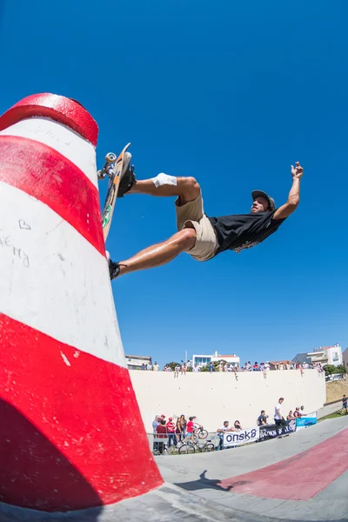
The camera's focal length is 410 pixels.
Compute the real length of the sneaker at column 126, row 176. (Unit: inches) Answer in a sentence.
Along its longest axis, the sneaker at column 126, row 176 measures 12.6 in.
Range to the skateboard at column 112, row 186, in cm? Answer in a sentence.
In camera coordinates, the skateboard at column 112, row 186 has a depth of 277.4 cm.
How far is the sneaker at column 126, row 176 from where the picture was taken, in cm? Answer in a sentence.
Seen from the camera, the sneaker at column 126, row 176 lies at a depth of 296.1 cm.
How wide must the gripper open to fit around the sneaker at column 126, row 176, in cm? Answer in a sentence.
Width-wise, the sneaker at column 126, row 176 comes in at 10.8 cm.
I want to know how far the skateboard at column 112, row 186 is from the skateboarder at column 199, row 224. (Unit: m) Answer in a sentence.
The segment joining the skateboard at column 112, row 186 and the skateboarder at column 199, row 224 has a length of 0.848 m.
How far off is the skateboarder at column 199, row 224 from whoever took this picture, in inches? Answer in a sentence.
Relative to the camera, the skateboarder at column 199, row 224 sits at a depth of 130.7 in.
